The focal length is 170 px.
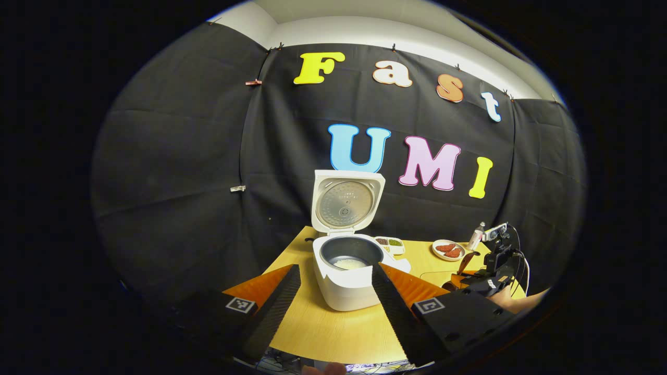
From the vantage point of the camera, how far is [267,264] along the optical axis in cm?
103.0

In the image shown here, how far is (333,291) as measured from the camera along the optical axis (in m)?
0.341

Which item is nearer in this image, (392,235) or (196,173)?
(196,173)

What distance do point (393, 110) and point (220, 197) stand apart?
106.2 centimetres

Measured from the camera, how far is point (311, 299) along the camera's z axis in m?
0.421

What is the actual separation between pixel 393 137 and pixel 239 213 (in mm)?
1016

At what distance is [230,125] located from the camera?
702mm

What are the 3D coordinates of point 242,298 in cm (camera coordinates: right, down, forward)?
(-5.8, 7.6, 7.1)

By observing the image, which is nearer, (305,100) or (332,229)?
(332,229)

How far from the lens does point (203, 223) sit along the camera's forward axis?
62.2 cm

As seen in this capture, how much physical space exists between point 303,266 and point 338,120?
804mm

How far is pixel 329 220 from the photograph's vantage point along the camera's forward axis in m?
0.573

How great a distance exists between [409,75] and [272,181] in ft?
3.593

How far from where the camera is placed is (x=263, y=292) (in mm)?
84

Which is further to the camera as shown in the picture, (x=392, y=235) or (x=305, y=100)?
(x=392, y=235)

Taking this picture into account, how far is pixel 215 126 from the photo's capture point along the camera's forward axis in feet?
2.002

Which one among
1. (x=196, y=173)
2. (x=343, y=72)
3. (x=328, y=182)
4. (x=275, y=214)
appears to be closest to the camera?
(x=328, y=182)

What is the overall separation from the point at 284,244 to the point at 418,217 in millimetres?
872

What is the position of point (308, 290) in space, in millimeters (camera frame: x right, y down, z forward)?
(-90, 379, 466)

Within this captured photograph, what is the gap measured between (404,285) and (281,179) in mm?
907

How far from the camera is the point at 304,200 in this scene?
3.099ft

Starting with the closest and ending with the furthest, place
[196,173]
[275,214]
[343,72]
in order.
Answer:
[196,173] → [343,72] → [275,214]

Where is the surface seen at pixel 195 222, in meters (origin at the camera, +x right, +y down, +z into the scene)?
(-0.663, 0.164, 0.570)
